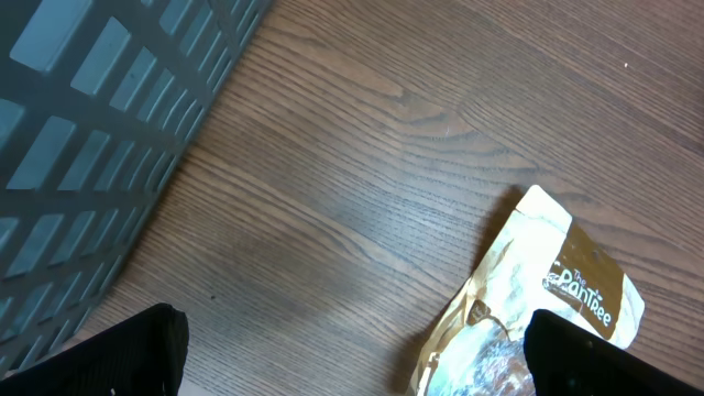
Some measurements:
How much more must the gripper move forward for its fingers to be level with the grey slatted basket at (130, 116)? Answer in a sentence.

Measured along the approach axis, the fingertips are short of the grey slatted basket by 3.5 inches.

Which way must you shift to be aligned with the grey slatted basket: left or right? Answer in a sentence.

For alignment with the grey slatted basket, the direction of travel is left.

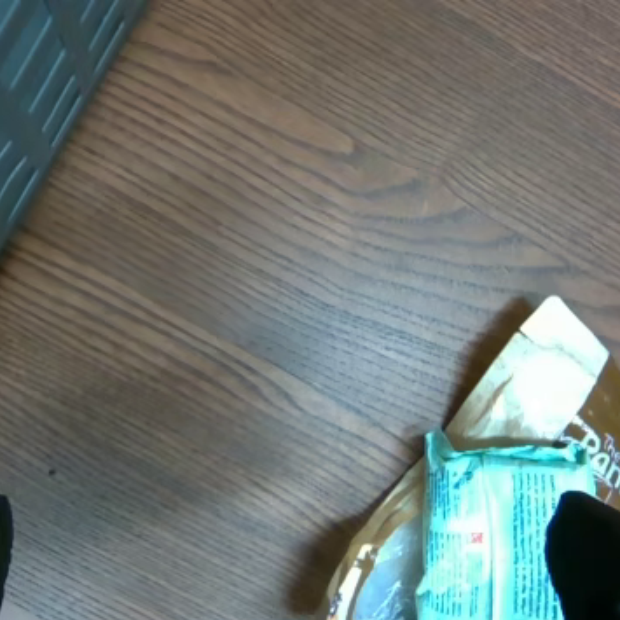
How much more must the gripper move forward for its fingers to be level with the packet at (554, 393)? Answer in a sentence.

Measured along the approach axis, the fingertips are short of the packet at (554, 393) by 6.0 inches.

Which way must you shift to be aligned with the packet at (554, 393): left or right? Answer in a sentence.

For alignment with the packet at (554, 393), the direction of travel is right.

